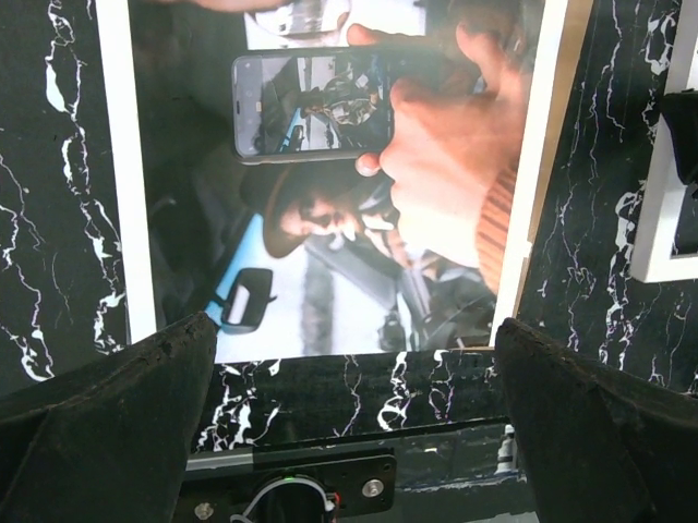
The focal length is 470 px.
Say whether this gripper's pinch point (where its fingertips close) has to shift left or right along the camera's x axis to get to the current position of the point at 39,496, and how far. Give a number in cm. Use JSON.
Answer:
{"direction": "left", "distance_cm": 4.7}

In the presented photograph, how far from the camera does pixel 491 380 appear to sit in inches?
16.77

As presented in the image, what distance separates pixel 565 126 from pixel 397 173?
0.138 m

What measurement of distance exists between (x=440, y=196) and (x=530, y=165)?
0.075 metres

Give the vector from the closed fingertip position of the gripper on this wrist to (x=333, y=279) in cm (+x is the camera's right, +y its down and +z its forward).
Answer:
(-1.3, -0.6, 20.8)

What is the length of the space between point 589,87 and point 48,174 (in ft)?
1.253

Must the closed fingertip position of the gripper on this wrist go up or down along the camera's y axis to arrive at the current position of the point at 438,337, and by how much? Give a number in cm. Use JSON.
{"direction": "down", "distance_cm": 4.4}

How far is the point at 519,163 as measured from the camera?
0.353 meters

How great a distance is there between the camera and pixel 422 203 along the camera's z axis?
0.351 m

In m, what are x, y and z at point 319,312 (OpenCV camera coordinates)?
(-0.023, 0.039, 0.365)

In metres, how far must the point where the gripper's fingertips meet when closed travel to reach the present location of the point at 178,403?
0.056

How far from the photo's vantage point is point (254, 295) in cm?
35.0

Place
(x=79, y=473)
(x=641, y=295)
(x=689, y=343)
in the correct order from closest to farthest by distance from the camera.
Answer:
(x=79, y=473)
(x=641, y=295)
(x=689, y=343)

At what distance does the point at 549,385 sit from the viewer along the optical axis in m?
0.105

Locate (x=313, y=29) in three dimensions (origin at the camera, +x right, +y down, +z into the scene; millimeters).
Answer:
(-22, -146, 298)

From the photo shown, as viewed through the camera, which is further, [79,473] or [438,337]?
[438,337]

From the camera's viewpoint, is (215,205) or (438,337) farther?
(438,337)

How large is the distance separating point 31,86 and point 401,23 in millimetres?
230

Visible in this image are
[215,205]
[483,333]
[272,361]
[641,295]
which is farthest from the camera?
[641,295]

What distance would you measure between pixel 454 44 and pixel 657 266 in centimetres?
26.6

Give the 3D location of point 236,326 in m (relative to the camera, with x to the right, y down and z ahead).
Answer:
(-0.084, 0.049, 0.356)

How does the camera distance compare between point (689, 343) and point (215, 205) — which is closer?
point (215, 205)

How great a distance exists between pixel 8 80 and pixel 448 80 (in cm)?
27.3

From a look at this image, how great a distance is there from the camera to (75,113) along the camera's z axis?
292mm

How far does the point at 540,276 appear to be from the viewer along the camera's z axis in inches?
15.63

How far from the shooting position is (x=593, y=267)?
404 millimetres

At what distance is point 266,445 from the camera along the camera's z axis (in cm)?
40.4
